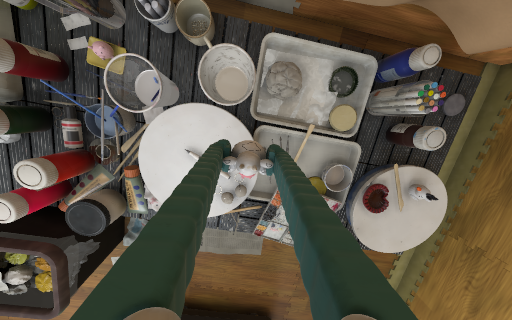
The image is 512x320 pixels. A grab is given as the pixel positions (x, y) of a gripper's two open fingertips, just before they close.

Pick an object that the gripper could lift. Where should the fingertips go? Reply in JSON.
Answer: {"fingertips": [[415, 152], [427, 120]]}

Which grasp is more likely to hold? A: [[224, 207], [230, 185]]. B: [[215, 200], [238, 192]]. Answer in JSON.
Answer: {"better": "A", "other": "blocked"}

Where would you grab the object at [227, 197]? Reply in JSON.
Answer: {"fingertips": [[223, 204], [231, 188]]}

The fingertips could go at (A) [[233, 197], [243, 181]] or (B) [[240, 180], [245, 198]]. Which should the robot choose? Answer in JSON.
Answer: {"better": "B", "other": "blocked"}

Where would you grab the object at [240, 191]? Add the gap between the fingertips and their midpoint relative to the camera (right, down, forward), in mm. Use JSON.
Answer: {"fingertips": [[236, 183], [245, 197]], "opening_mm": 46, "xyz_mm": [-39, 78, 466]}

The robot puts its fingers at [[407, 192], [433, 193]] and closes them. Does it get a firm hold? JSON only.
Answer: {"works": true}

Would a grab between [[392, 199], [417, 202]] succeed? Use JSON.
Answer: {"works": false, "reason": "misses"}

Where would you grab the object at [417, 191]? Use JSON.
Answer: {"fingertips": [[409, 199], [432, 187]]}

